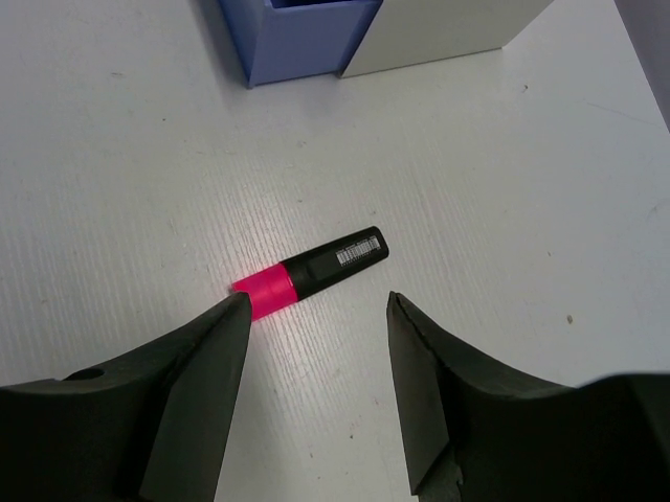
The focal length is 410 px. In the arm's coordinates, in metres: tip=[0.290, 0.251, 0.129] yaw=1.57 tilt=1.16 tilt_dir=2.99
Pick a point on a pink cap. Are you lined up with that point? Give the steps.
Pink cap: pixel (267, 291)
Spot straight below the gripper: (265, 325)
Error right in the image ≈ -0.003 m
Error up in the image ≈ 0.019 m
Image right, in the arm's axes = (cos(yaw), sin(yaw)) = (cos(1.57), sin(1.57)) = (0.001, 1.000)
Image up, in the arm's axes = (-sin(yaw), cos(yaw)) = (-1.000, 0.001)
Move = error right × image right + error up × image up = -0.003 × (0.001, 1.000) + 0.019 × (-1.000, 0.001) = (-0.019, -0.003) m
Target = tip + move = (0.290, 0.251) + (-0.019, -0.003) = (0.271, 0.248) m
Length of the move = √((-0.019)² + (-0.003)²) = 0.019 m
Lined up (within 0.02 m)? 0.019 < 0.02, so yes
